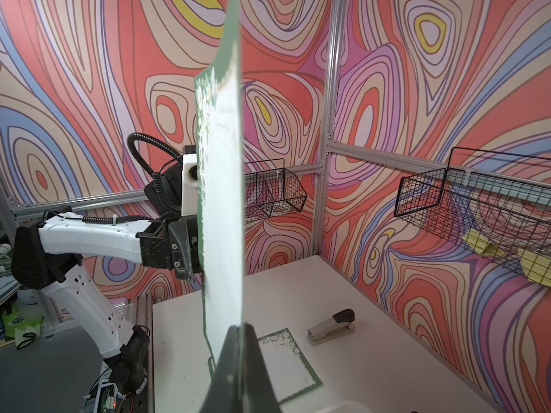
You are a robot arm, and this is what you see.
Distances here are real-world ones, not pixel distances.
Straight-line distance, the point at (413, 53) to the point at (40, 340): 128.2 cm.
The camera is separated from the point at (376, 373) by 62.5 cm.
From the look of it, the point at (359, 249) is 92.0 cm from the camera.
